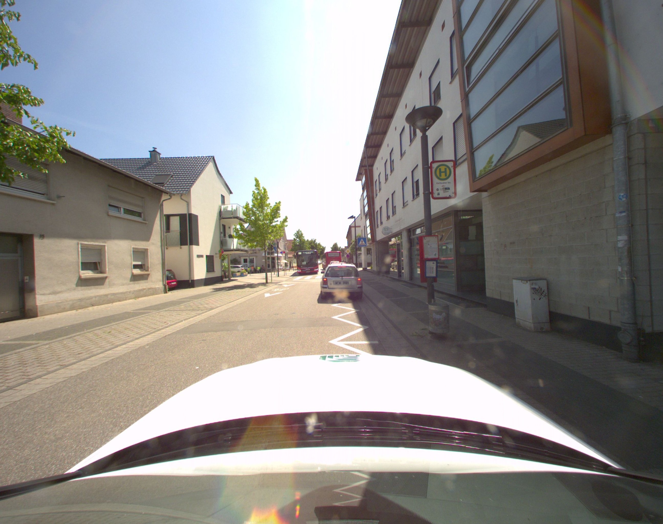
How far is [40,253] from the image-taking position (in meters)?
8.49

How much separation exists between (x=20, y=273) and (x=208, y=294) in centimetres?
663

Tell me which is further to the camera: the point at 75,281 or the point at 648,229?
the point at 75,281

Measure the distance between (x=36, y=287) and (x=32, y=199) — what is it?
291cm

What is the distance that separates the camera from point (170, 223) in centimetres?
1814

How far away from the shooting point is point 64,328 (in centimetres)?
689

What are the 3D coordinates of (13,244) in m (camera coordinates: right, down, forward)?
(-10.56, -0.50, 8.12)

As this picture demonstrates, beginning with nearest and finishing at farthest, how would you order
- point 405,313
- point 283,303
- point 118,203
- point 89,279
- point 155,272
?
point 405,313 → point 283,303 → point 89,279 → point 118,203 → point 155,272

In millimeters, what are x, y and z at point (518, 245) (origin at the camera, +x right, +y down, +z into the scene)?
(4002, -320, 5453)

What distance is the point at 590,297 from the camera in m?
3.96

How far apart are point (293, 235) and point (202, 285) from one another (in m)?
39.9

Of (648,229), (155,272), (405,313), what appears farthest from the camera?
(155,272)

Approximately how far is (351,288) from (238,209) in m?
17.6

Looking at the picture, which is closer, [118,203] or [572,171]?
[572,171]

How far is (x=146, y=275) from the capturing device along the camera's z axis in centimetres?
1339

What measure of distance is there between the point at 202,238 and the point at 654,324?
22.1m

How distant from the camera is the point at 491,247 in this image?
20.9 ft

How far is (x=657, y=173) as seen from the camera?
3.34 meters

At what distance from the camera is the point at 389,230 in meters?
17.1

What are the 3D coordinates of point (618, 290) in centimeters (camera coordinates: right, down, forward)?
(386, 41, 339)

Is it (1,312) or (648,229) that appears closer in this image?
(648,229)

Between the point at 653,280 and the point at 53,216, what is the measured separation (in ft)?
51.0

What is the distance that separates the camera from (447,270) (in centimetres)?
1012
